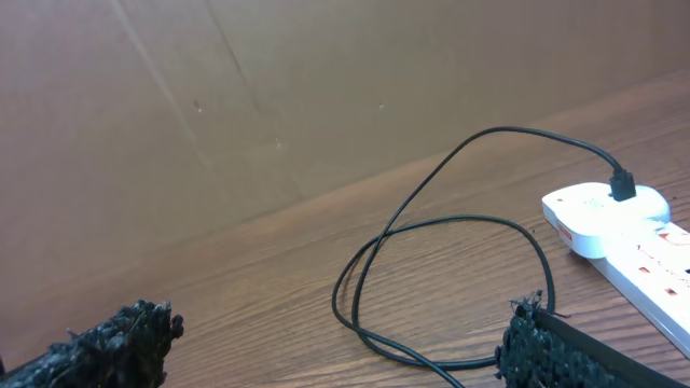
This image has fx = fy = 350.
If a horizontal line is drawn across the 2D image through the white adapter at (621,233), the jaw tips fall below it.
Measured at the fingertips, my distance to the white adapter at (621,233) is 262 mm.
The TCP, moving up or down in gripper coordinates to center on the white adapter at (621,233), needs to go 63 mm down.
